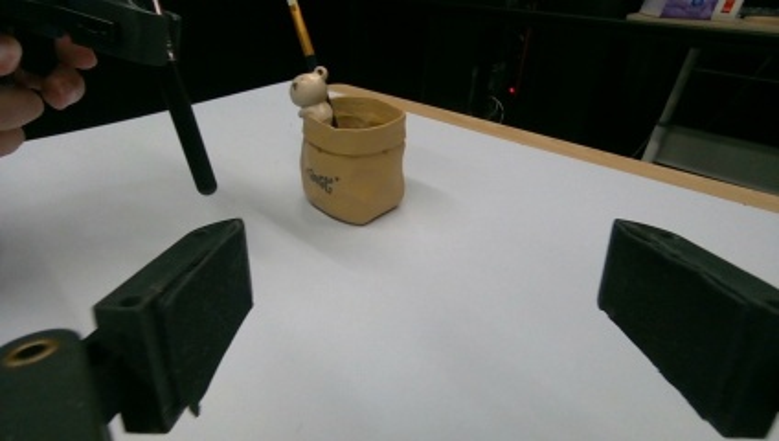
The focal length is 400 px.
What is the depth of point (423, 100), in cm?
150.4
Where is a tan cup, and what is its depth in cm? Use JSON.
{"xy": [349, 153], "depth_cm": 27.2}
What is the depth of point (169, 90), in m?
0.21
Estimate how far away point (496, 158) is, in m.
0.41
